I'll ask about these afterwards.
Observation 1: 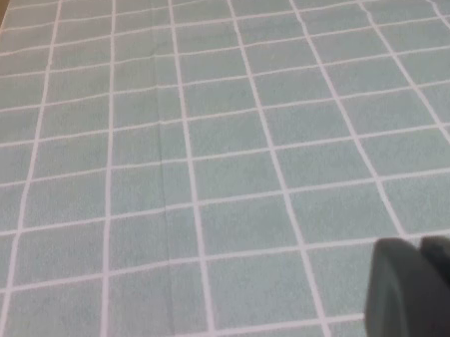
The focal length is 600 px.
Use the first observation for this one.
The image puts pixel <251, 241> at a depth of 29.6 cm.
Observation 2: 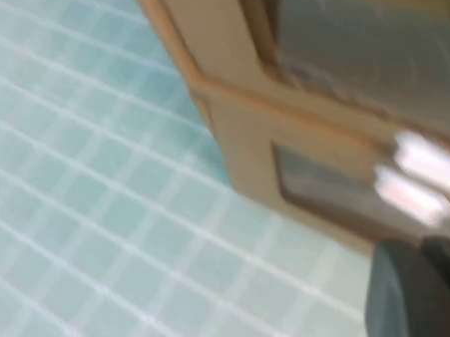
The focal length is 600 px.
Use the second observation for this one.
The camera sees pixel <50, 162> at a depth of 55.2 cm.
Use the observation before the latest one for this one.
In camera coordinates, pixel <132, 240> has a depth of 30.1 cm.
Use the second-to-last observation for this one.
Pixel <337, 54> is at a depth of 42.1 cm.
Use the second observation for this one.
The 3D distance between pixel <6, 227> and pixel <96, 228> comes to 9.0 cm.
